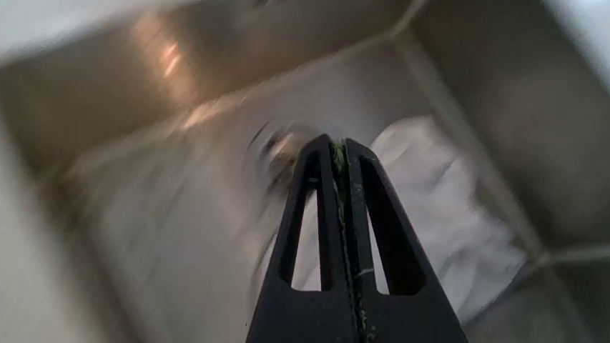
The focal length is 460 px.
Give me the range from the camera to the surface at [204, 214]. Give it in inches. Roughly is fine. 21 in
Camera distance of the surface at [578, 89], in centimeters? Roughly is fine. 50 cm
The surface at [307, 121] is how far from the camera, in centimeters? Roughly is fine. 61 cm
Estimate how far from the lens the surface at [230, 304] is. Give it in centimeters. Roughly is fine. 51 cm
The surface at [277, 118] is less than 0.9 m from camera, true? yes
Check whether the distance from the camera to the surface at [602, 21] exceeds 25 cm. yes
